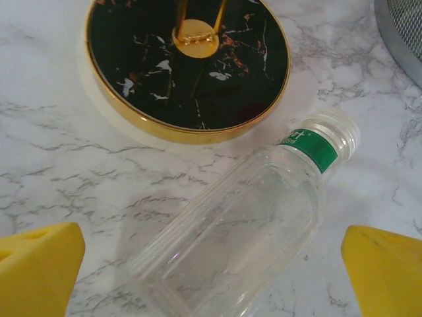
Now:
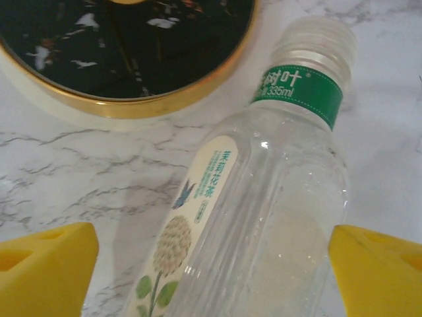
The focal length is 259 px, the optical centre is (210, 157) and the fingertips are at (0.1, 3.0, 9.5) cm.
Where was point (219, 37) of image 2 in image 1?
[258, 94]
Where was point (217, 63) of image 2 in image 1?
[256, 114]
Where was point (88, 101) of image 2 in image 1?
[157, 125]
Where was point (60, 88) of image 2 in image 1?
[138, 112]
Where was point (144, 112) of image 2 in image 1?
[193, 140]
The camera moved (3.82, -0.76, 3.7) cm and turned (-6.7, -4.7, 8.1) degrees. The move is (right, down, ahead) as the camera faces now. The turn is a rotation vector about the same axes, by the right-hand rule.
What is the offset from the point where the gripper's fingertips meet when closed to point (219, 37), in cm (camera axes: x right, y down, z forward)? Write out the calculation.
Same point in image 1: (258, 94)
Lens distortion: small
With the camera's turn undone = (258, 94) rotated by (6.7, 4.7, -8.1) degrees = (270, 51)
Shift in x = 270 - 219 = 51 px
Pixels from centre = 270 - 210 = 60 px
Depth = (focal length × move right - pixels from centre × move ahead) / shift = (259 × 3.82 - 60 × 3.7) / 51 = (989.38 - 222) / 51 = 767.38 / 51 = 15.0 cm
Right of the camera = (x - centre x) × depth / focal length = (219 - 210) × 15.0 / 259 = 0.5 cm
Down from the camera = (y - centre y) × depth / focal length = (37 - 157) × 15.0 / 259 = -6.9 cm
Offset = (right, down, depth) - fingertips = (0.5, -6.9, 15.0) - (0.1, 3.0, 9.5) = (0.4, -9.9, 5.5) cm
Between the fingers? no
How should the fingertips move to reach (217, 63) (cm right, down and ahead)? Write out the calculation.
Same point in image 1: (256, 114)
Lens distortion: small
With the camera's turn undone = (256, 114) rotated by (6.7, 4.7, -8.1) degrees = (271, 73)
Shift in x = 271 - 217 = 54 px
Pixels from centre = 271 - 210 = 61 px
Depth = (focal length × move right - pixels from centre × move ahead) / shift = (259 × 3.82 - 61 × 3.7) / 54 = (989.38 - 225.7) / 54 = 763.68 / 54 = 14.1 cm
Right of the camera = (x - centre x) × depth / focal length = (217 - 210) × 14.1 / 259 = 0.4 cm
Down from the camera = (y - centre y) × depth / focal length = (63 - 157) × 14.1 / 259 = -5.1 cm
Offset = (right, down, depth) - fingertips = (0.4, -5.1, 14.1) - (0.1, 3.0, 9.5) = (0.3, -8.1, 4.6) cm
Between the fingers? no
